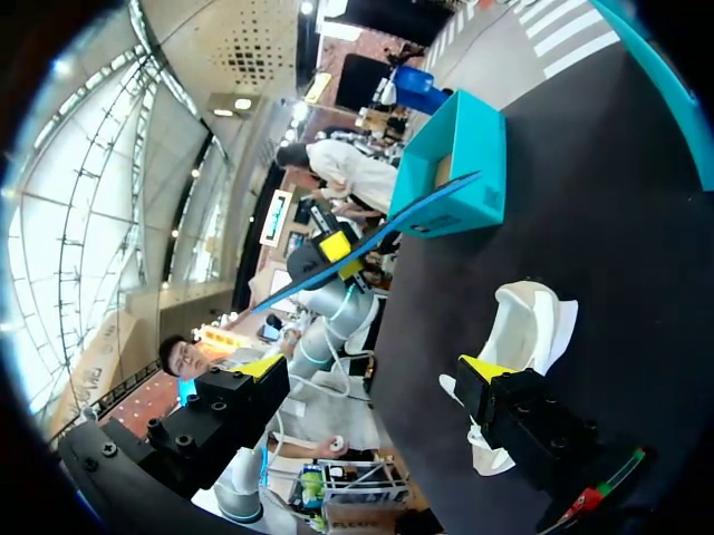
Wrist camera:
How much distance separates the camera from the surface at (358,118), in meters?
Roughly 4.680m.
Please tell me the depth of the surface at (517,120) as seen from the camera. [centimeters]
It's about 37.5cm away.
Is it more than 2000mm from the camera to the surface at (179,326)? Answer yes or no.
Yes
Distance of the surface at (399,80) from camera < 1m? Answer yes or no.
No
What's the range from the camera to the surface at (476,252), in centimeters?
About 48.1cm from the camera.
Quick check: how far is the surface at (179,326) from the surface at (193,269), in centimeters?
About 163.2cm apart.
